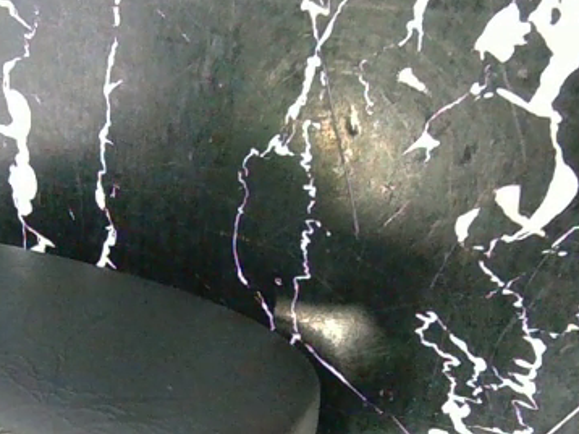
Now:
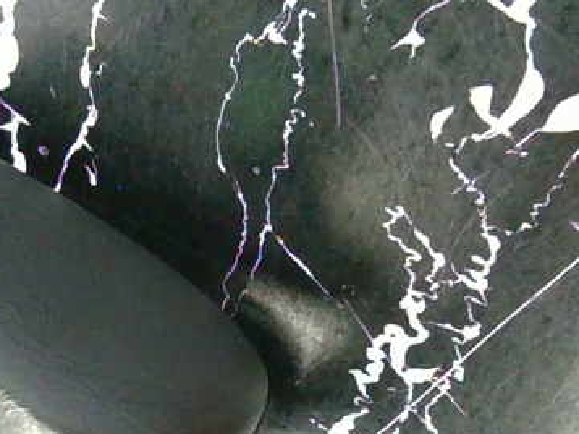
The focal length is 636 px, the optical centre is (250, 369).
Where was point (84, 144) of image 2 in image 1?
[108, 263]
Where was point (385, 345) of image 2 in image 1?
out of view
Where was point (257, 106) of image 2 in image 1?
[271, 218]
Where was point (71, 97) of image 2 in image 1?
[90, 219]
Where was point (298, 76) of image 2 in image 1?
[309, 187]
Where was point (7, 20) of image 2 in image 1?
[22, 151]
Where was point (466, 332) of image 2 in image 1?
out of view
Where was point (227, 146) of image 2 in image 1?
[245, 259]
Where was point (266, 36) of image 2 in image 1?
[271, 149]
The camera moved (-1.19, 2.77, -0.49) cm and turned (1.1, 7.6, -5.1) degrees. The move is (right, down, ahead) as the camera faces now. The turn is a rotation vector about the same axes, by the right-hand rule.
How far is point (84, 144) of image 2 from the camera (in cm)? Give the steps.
In image 1: (108, 263)
Lens distortion: small
Corrected for the turn = (108, 263) rotated by (-1.1, -7.6, 5.1) degrees = (27, 255)
Disparity in y = 255 - 144 = 111 px
Pixels from centre = 255 - 369 = -114 px
Depth = (focal length · move down - pixels from centre · move ahead) / disparity = (636 · 2.77 - (-114) · (-0.49)) / 111 = (1761.72 - 55.86) / 111 = 1705.86 / 111 = 15.4 cm
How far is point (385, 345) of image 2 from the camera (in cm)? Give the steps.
In image 1: out of view, so can't triangulate
Estimated depth ≈ 14.3 cm
